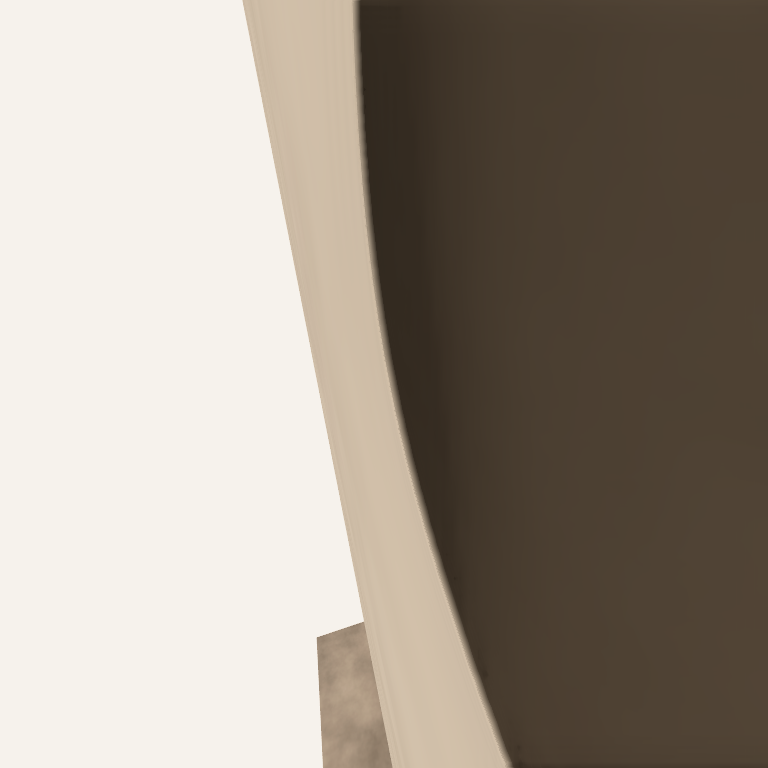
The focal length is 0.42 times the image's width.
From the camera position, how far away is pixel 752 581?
7.5 centimetres

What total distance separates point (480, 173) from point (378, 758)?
1.655 m

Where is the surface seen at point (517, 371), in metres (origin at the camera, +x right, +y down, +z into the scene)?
(0.057, -0.005, 0.145)

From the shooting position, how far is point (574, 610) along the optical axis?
0.139 meters

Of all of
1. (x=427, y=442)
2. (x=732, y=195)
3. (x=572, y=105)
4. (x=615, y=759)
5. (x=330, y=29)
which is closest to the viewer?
(x=330, y=29)

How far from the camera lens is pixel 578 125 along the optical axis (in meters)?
0.095

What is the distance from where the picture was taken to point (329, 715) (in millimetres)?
1266

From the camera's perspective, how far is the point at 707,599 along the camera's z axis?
0.085 m

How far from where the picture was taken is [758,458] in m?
0.069

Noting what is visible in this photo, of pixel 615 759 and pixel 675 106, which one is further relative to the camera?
pixel 615 759

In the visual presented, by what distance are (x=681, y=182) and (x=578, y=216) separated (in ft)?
0.094

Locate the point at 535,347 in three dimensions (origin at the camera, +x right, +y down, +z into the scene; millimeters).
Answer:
(58, -14, 131)

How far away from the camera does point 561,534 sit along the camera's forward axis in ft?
0.451

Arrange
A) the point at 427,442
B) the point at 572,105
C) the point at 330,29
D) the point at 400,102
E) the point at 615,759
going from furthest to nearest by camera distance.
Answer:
the point at 427,442 → the point at 400,102 → the point at 615,759 → the point at 572,105 → the point at 330,29

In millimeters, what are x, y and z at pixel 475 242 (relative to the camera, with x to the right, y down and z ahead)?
(42, -66, 158)

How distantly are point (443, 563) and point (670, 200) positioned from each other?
32.2 cm

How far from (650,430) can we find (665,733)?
0.099m

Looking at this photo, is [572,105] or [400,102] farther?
[400,102]

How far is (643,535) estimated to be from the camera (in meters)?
0.100

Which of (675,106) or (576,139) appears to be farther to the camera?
(576,139)

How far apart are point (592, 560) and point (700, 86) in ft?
0.443

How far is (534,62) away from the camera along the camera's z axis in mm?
105

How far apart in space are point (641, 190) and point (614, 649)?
0.483 feet
